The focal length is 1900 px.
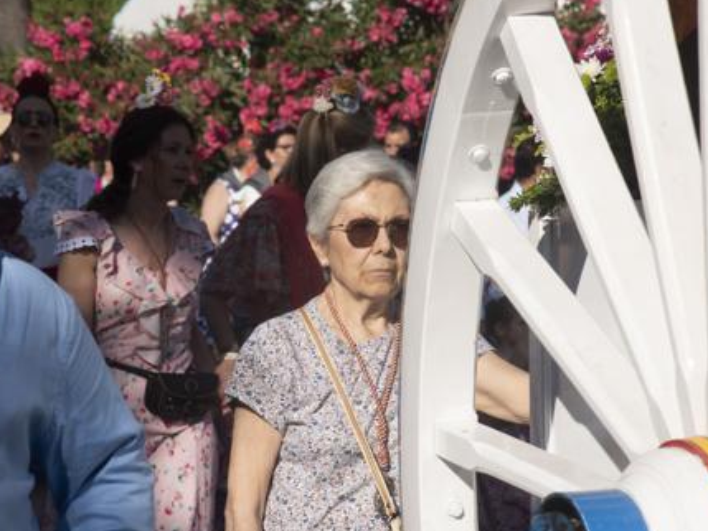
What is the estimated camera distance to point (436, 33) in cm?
1069

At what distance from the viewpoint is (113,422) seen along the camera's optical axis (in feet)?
11.5

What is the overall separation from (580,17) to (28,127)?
351 centimetres

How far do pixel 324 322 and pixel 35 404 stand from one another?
4.63 feet

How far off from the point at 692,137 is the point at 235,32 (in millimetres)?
8191

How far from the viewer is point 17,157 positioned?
10157 mm

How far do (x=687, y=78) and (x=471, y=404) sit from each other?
0.76 meters

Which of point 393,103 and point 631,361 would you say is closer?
point 631,361

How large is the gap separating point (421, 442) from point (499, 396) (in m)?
1.29

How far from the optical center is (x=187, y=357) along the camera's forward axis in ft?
19.7

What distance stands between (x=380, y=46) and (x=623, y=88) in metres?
7.96

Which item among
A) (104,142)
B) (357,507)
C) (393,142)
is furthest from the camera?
(104,142)

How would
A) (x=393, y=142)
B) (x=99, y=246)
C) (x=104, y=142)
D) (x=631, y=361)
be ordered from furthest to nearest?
(x=104, y=142) → (x=393, y=142) → (x=99, y=246) → (x=631, y=361)

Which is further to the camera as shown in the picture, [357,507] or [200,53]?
[200,53]

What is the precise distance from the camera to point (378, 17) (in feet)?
34.3

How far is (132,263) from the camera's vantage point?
5885 mm

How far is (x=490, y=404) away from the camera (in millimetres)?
4452

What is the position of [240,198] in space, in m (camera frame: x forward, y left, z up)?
(9.82, 0.59, 0.35)

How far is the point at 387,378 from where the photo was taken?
456 centimetres

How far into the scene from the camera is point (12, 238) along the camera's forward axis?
21.2 feet

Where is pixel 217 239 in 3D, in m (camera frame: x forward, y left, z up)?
(10.08, 0.73, 0.14)

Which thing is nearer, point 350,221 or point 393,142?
point 350,221

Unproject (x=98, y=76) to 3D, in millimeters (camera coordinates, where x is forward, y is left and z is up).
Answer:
(11512, 1551, 1146)
